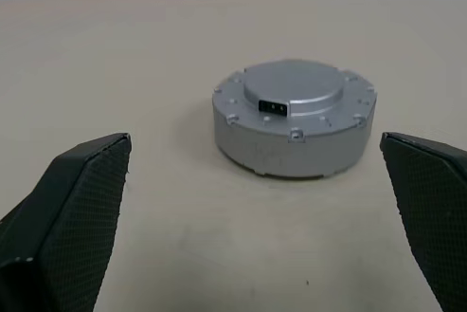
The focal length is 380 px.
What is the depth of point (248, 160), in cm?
18.2
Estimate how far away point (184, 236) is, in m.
0.151
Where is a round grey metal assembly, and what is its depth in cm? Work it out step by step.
Location: (293, 118)
Edges: (214, 118), (372, 118)
Size in the image = 372 − 214 = 158 px
Physical size ≈ 7.5 cm
Depth = focal length × physical size / size in the image = 380 × 7.5 / 158 = 18.0 cm
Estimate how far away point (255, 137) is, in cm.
17.2
